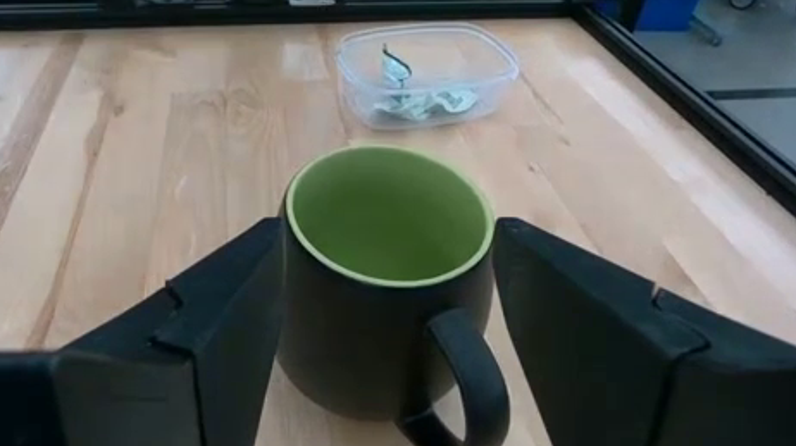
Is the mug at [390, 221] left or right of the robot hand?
Right
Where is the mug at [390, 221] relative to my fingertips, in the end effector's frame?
Right by 1.6 cm / down by 7.3 cm / forward by 14.2 cm
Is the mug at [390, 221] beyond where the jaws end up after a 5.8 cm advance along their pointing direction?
Yes
